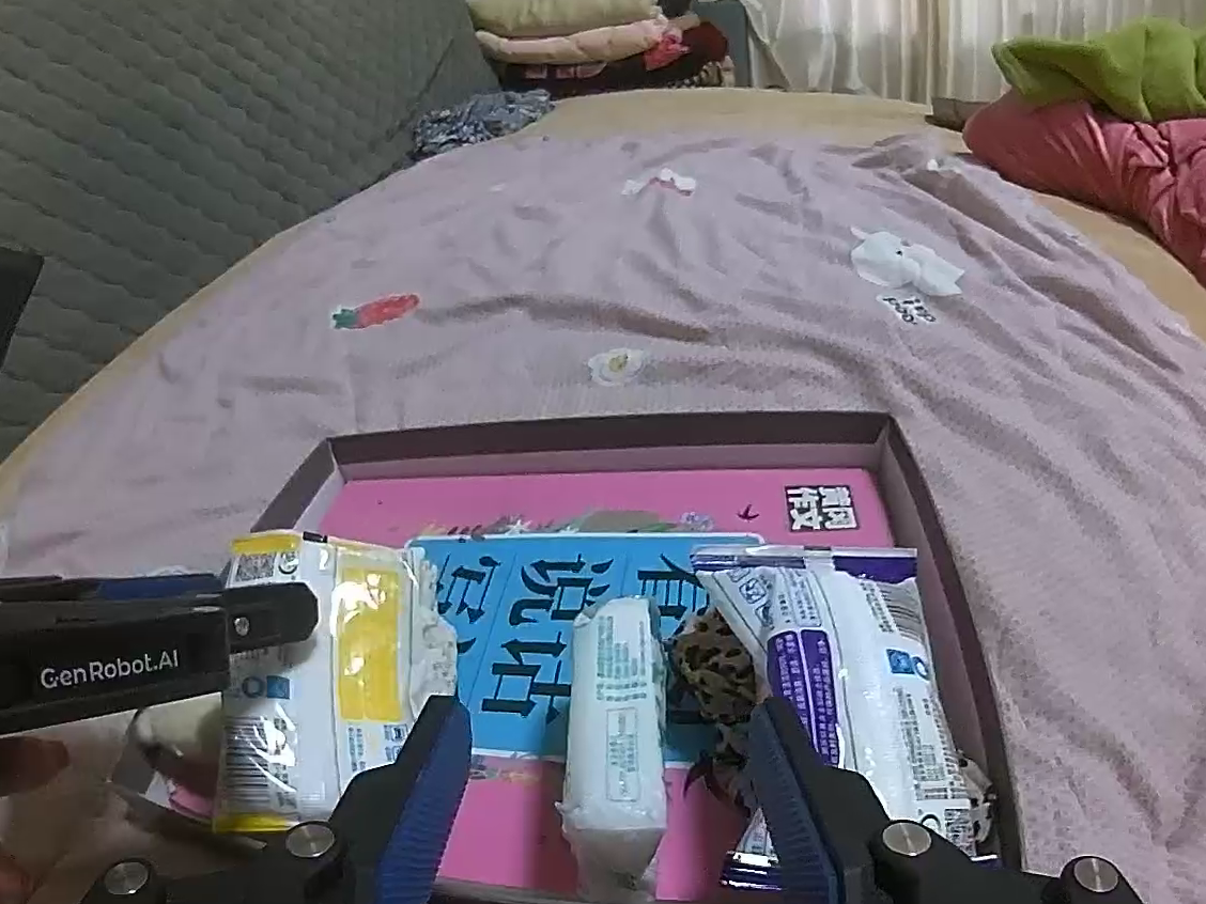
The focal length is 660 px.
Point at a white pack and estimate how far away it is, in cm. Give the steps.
Location: (615, 749)
Opposite edges: (566, 749), (663, 747)
Apparent span = √((663 - 566)² + (749 - 747)²) = 97 px
Physical span ≈ 2.4 cm
Depth = focal length · physical span / apparent span = 660 · 2.4 / 97 = 16.3 cm
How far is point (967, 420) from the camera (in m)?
0.316
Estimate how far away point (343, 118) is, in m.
0.915
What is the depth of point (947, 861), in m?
0.069
